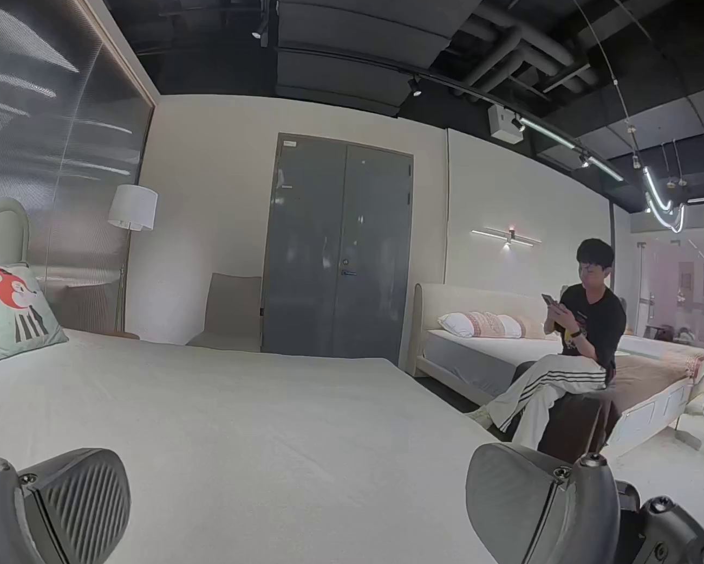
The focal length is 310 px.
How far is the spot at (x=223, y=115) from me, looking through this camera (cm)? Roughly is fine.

around 270cm

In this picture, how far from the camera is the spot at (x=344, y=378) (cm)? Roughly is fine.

around 107cm

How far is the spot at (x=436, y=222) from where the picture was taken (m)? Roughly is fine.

around 3.29m

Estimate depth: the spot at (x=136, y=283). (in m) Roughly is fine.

around 2.43m

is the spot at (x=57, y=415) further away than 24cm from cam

yes

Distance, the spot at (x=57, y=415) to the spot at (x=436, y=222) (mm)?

around 3414mm

